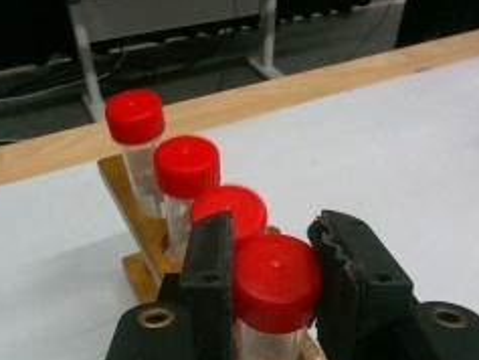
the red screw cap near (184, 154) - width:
2 centimeters.
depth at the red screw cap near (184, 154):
14 centimeters.
